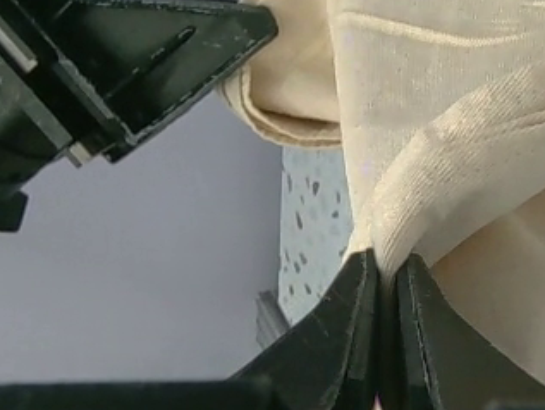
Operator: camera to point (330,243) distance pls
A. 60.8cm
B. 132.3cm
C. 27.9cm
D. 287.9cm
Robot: A
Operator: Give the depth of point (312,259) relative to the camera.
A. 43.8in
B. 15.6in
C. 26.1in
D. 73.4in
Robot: C
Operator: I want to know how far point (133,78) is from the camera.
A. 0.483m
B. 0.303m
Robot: B
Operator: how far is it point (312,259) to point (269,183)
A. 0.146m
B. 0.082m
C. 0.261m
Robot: A
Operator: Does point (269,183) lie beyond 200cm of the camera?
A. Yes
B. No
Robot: B
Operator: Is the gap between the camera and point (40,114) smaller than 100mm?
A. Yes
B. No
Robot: B
